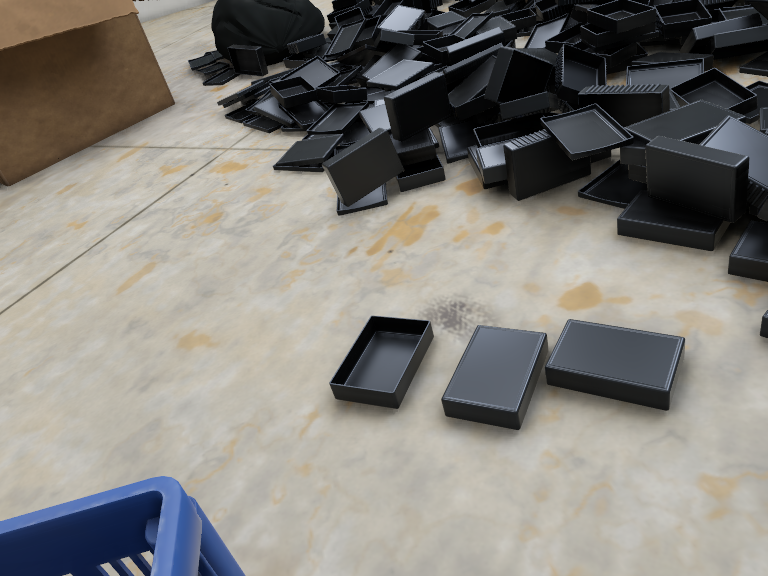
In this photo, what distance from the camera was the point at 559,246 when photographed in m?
0.681

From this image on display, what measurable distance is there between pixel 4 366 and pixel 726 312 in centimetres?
77.0

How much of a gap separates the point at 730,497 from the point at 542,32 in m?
1.011

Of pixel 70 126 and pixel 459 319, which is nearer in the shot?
pixel 459 319

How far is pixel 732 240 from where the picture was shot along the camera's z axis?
2.040ft

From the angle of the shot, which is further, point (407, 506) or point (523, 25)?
point (523, 25)

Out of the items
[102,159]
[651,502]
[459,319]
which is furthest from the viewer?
[102,159]

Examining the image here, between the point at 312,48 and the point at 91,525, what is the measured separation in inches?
51.72

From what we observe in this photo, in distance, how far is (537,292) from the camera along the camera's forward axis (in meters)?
0.627

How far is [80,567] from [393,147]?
2.081 feet

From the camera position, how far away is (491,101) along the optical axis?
85.4 centimetres

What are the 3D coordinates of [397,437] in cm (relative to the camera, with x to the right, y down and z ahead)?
(1.1, 12.2, 52.0)

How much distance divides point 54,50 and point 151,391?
37.82 inches

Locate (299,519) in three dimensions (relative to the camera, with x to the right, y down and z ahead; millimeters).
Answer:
(-64, 174, 478)

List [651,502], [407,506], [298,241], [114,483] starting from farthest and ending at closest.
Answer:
[298,241] > [114,483] > [407,506] > [651,502]

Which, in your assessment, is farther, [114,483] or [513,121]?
[513,121]

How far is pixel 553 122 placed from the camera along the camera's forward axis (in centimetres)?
76.0

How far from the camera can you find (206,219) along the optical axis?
37.03 inches

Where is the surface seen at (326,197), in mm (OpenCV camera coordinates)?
(-82, -129, 907)

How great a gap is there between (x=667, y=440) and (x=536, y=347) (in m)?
0.124

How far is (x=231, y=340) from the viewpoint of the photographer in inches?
26.84

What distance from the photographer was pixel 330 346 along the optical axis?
0.635 metres

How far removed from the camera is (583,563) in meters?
0.402
